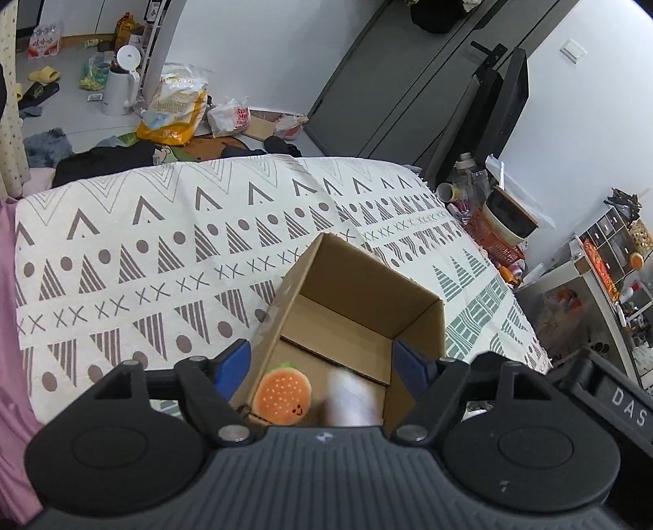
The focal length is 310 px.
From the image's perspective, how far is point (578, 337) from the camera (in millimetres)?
765

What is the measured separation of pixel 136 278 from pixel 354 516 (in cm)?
30.1

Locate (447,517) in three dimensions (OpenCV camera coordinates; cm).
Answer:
(2.1, 4.1, 3.5)

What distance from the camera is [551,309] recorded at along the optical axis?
0.823 metres

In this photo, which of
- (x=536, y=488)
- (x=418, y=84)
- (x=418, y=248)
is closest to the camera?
(x=536, y=488)

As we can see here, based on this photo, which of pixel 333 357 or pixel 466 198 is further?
pixel 466 198

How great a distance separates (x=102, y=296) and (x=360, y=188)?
1.550 ft

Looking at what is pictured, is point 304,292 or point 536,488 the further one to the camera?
point 304,292

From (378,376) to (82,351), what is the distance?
30.4cm

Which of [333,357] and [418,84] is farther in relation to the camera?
[418,84]

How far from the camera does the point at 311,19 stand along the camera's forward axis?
3.323ft

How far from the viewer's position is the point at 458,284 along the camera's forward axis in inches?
21.23

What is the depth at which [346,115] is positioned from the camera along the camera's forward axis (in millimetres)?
1433

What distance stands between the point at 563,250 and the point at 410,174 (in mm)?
676

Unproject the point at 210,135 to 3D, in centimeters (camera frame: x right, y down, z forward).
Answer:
(-49.0, -59.6, 116.8)

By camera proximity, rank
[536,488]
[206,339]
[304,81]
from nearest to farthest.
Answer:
[536,488], [206,339], [304,81]

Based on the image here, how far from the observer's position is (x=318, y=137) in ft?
5.213

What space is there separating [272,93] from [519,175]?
1.184 meters

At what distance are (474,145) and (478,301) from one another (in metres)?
0.494

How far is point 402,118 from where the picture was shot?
4.015 ft

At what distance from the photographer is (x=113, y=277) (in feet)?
0.826

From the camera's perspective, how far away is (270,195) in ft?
1.403

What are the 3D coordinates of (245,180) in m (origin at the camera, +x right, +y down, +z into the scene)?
(-0.112, -0.133, 0.417)
